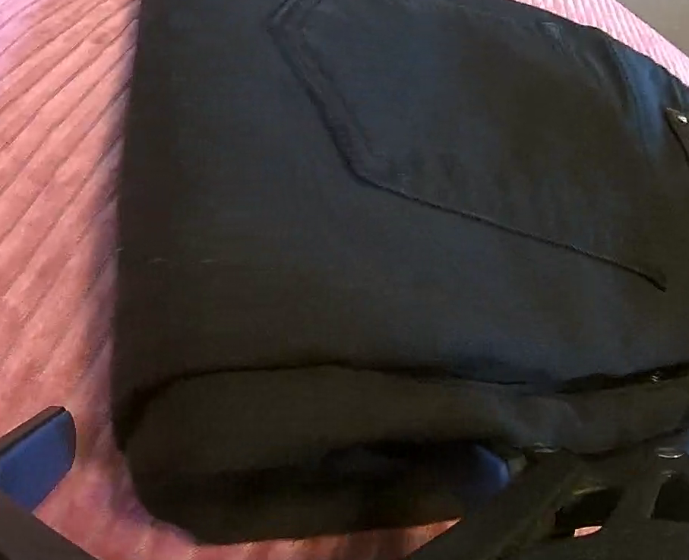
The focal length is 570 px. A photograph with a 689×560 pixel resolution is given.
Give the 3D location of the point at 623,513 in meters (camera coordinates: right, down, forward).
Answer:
(0.045, 0.035, 0.078)

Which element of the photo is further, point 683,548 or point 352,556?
point 352,556

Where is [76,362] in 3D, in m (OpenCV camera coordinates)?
(-0.077, 0.024, 0.154)

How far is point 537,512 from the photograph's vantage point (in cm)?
8.0

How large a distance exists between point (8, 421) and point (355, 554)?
0.338 feet

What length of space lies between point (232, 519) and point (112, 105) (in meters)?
0.169

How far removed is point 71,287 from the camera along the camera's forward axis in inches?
6.52

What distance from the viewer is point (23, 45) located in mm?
217

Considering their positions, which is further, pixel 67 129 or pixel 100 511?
pixel 67 129

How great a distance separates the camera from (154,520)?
0.136 m

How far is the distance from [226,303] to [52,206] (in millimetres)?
86

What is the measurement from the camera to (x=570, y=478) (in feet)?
0.291

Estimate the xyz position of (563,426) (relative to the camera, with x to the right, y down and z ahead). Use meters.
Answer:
(0.065, 0.042, 0.156)

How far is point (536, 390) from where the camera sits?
0.169m

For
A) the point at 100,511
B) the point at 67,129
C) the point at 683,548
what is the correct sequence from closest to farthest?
the point at 683,548 → the point at 100,511 → the point at 67,129

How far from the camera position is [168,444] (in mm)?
124

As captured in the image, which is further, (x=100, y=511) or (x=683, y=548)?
(x=100, y=511)

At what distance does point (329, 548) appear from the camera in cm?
14.3

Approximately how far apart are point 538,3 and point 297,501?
1.622 feet

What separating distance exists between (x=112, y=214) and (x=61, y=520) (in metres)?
0.105

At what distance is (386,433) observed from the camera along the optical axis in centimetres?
12.9

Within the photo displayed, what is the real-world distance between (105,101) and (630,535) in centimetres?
22.9

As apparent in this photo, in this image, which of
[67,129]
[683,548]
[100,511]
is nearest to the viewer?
[683,548]
